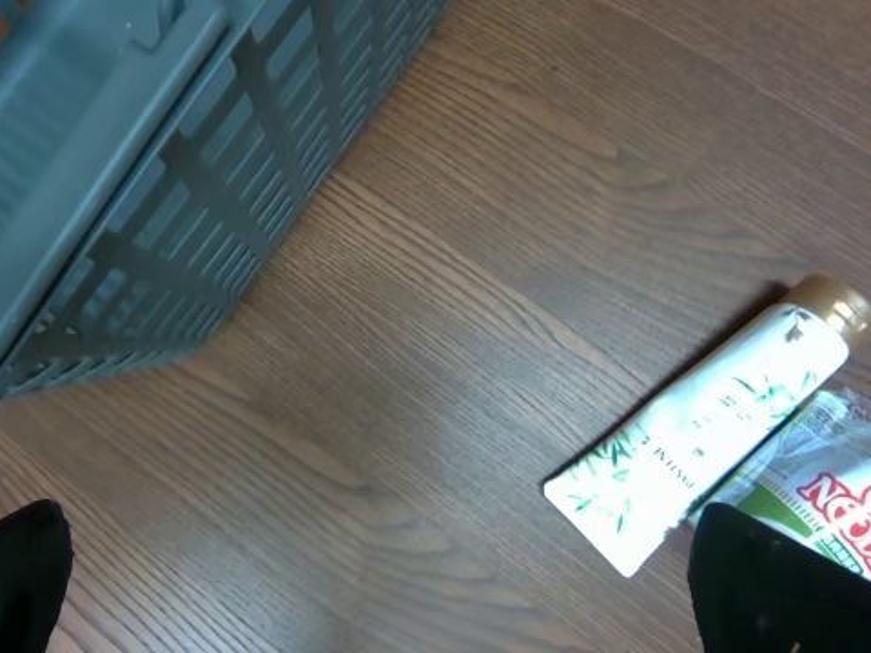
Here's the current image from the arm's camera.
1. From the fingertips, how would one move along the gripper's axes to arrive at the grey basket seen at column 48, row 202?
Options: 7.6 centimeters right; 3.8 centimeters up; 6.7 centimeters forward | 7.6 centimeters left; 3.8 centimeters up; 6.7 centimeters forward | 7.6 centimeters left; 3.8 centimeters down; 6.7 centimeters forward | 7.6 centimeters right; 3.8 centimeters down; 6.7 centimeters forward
7.6 centimeters left; 3.8 centimeters up; 6.7 centimeters forward
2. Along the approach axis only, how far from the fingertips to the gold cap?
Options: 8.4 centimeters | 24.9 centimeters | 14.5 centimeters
24.9 centimeters
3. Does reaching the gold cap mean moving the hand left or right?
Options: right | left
right
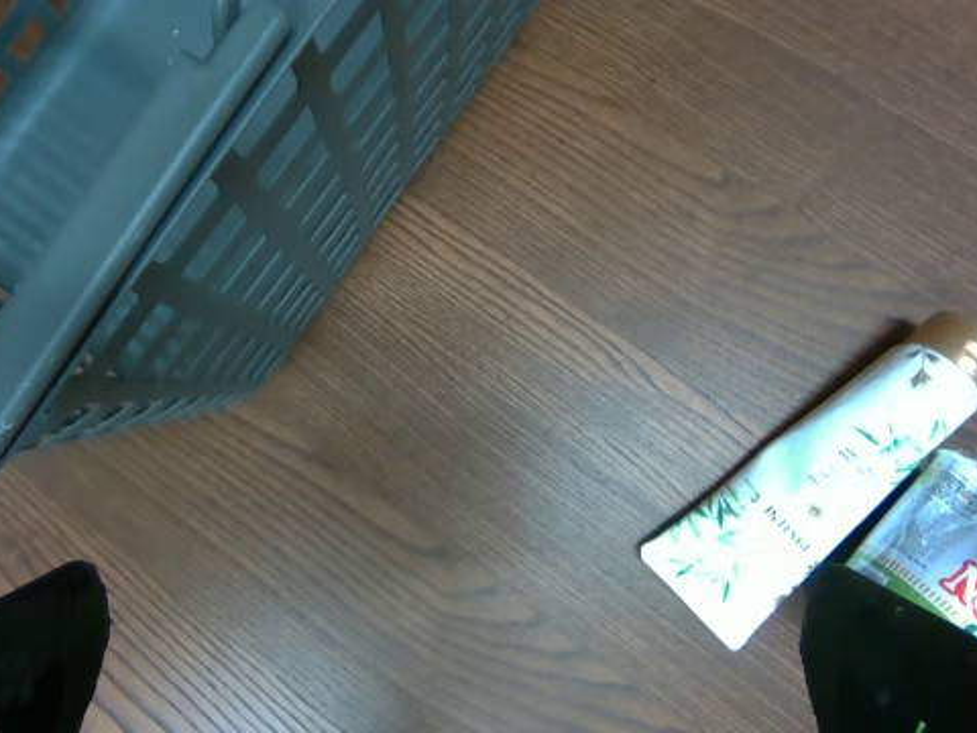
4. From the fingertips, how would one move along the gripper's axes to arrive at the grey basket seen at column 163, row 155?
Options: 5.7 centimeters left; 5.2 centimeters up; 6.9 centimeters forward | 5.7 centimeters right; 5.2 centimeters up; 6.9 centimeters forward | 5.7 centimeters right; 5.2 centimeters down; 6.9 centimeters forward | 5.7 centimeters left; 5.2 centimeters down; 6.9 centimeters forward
5.7 centimeters left; 5.2 centimeters up; 6.9 centimeters forward
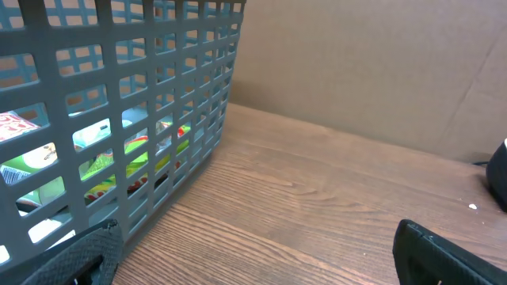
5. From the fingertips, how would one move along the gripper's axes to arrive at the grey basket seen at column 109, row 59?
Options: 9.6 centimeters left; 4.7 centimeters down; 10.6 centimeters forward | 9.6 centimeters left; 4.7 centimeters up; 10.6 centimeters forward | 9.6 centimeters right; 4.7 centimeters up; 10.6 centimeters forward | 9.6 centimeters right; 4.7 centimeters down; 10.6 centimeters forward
9.6 centimeters left; 4.7 centimeters up; 10.6 centimeters forward
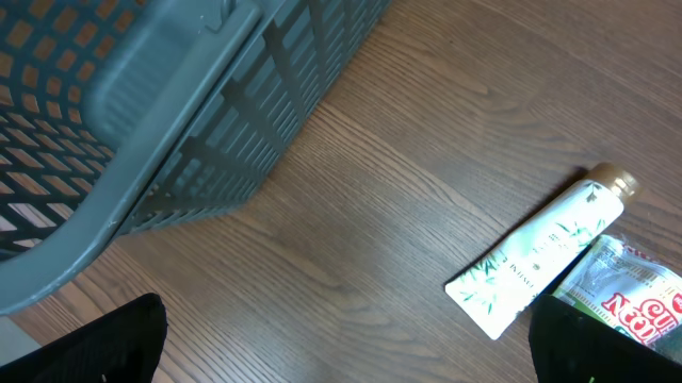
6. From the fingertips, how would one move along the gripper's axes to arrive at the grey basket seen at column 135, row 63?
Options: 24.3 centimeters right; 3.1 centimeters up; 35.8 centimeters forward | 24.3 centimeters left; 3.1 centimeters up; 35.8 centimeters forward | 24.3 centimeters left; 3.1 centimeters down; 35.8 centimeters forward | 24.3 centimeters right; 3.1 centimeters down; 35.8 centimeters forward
24.3 centimeters left; 3.1 centimeters up; 35.8 centimeters forward
